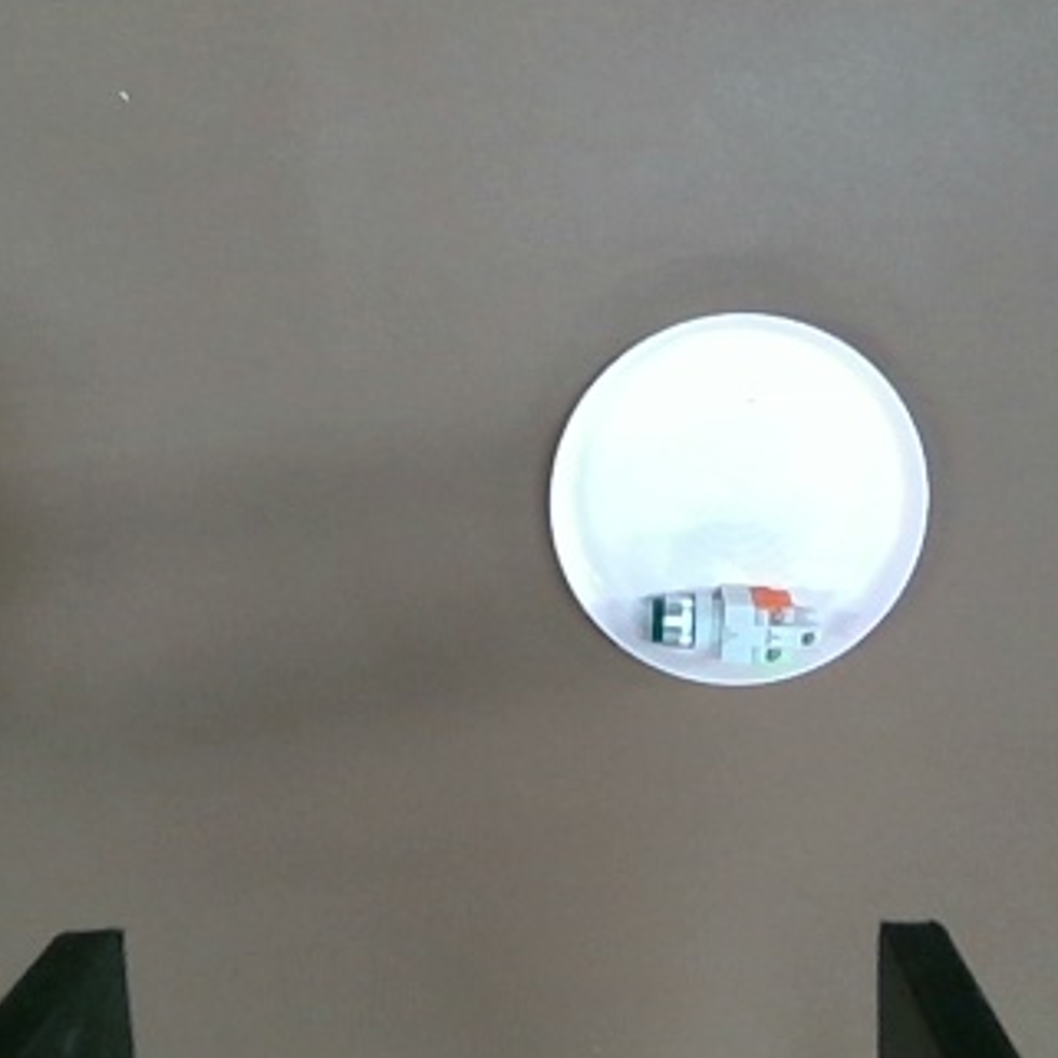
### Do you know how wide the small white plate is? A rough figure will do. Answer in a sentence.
The small white plate has a width of 19 centimeters.

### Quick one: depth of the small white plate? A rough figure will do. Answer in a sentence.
The small white plate is at a depth of 63 centimeters.

